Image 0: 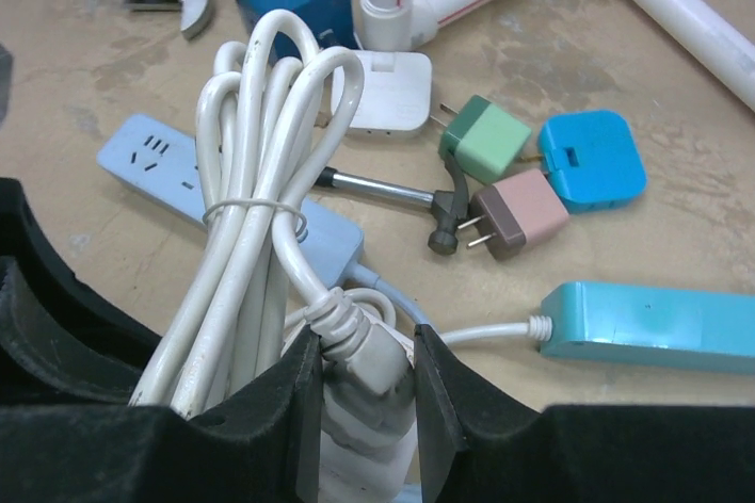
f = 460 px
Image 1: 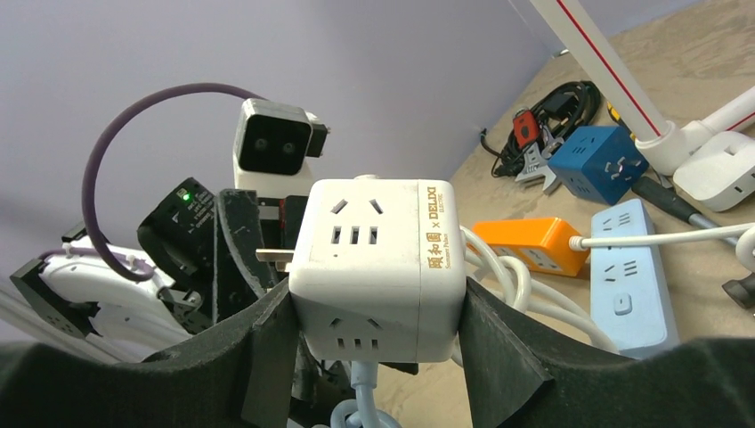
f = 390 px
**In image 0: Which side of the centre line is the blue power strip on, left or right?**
right

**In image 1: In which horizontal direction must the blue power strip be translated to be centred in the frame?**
left

